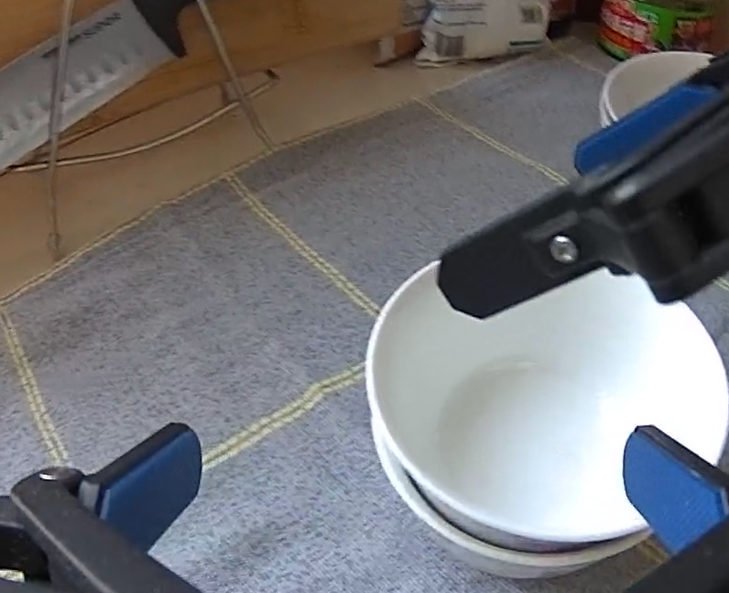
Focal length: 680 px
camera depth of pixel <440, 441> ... 221 mm
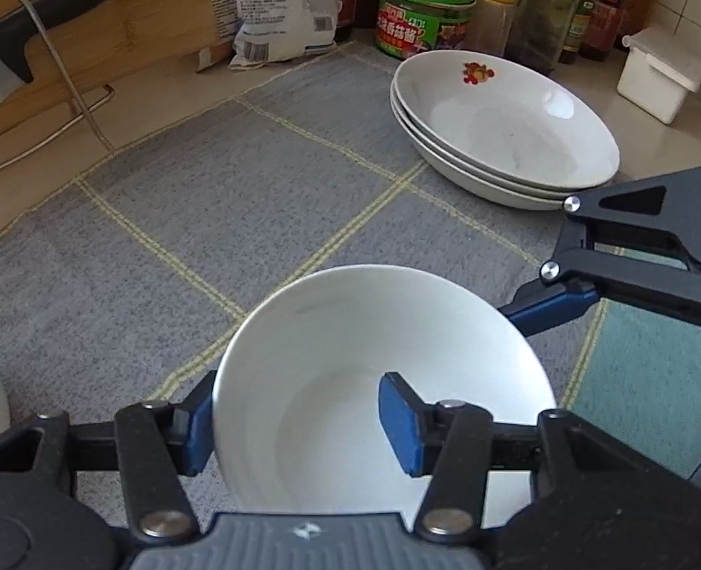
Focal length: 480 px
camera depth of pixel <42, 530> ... 48 mm
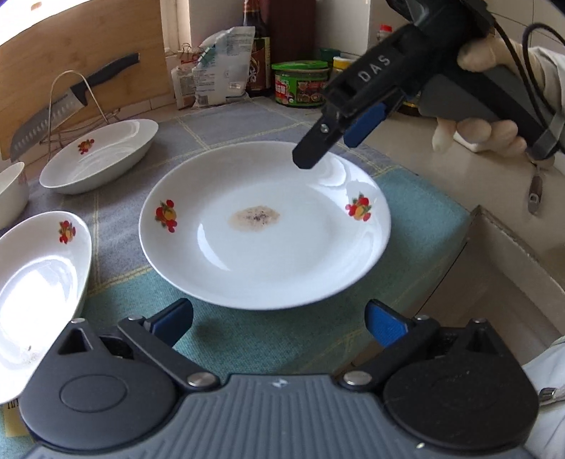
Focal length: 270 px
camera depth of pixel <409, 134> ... 382 mm
